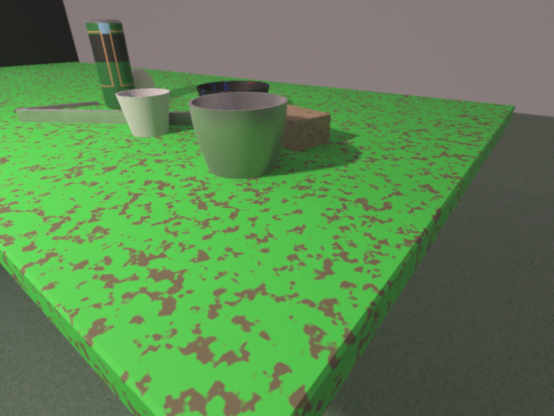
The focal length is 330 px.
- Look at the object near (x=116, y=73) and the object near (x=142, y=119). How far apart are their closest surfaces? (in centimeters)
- 14.4 cm
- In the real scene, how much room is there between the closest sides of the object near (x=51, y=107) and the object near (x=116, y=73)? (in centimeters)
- 2.6 cm
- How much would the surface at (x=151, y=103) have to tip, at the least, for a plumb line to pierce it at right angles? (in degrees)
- 80 degrees
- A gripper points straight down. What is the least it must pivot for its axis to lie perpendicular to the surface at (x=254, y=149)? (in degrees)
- 79 degrees
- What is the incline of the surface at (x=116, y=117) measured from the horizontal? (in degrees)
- 90 degrees
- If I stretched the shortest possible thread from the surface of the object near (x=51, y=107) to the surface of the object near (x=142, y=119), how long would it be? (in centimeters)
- 21.8 cm
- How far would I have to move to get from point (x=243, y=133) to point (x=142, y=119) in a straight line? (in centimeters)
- 19.7 cm
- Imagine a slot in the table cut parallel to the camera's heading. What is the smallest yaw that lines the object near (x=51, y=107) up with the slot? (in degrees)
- 60 degrees
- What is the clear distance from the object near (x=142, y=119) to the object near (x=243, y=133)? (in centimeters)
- 10.7 cm
